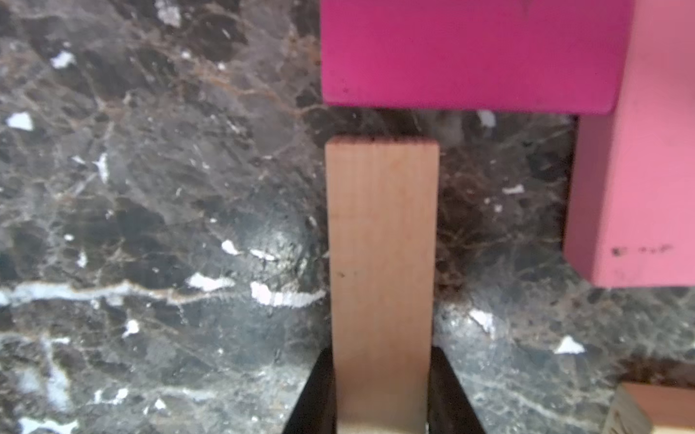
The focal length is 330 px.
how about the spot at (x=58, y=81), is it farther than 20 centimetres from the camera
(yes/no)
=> No.
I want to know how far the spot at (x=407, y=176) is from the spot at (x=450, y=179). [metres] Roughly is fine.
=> 0.02 metres.
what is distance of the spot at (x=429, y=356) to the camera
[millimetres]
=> 84 millimetres.
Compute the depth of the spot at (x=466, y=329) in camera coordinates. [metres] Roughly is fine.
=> 0.10 metres.
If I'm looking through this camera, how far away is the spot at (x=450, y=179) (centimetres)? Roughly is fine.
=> 8 centimetres.
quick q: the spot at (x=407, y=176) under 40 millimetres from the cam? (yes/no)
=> No.
